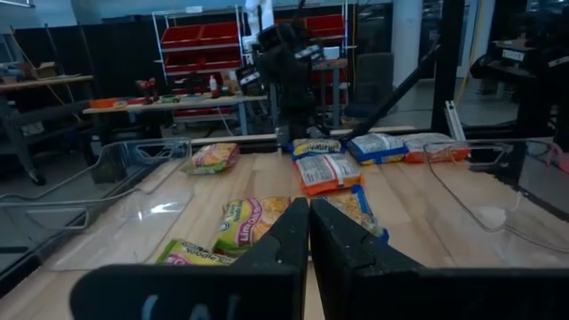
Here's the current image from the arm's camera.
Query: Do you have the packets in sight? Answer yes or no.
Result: yes
